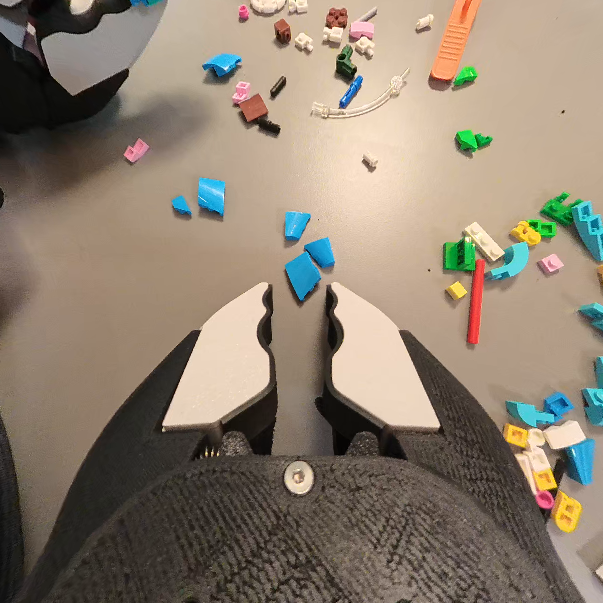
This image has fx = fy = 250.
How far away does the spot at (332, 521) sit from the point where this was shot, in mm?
About 44 millimeters from the camera.
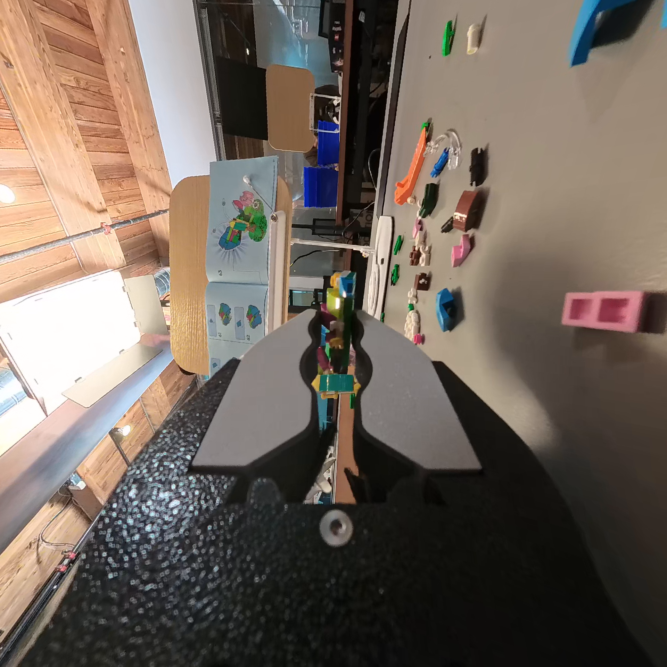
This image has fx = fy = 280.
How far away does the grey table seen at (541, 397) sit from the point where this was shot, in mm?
About 81 millimeters from the camera.
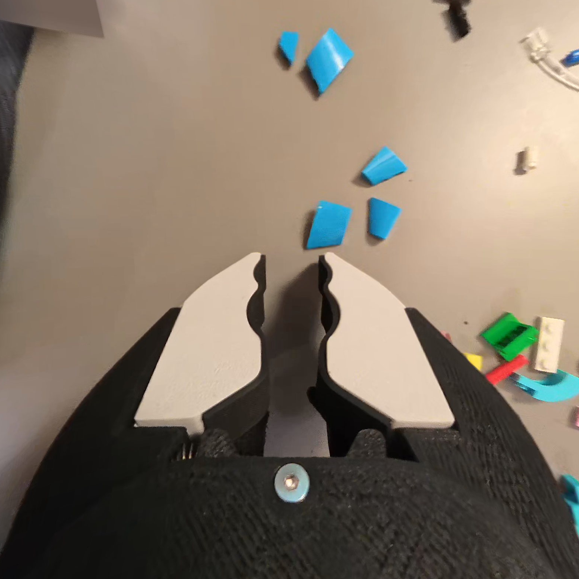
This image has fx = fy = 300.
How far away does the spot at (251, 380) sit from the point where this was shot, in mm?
About 73 millimeters from the camera.
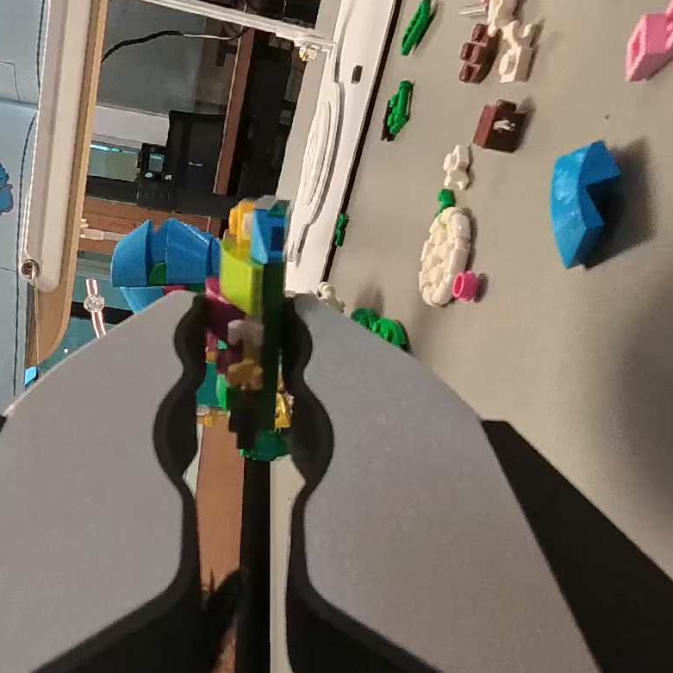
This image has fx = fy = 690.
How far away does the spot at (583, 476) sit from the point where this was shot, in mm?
About 130 millimeters from the camera.
